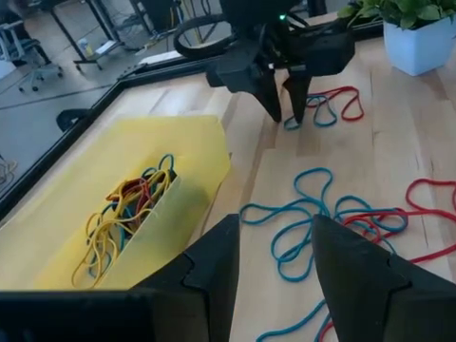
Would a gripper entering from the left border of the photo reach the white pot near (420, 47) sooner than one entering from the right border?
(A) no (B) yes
(A) no
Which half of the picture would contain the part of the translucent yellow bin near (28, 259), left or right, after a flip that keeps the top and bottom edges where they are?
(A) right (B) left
(A) right
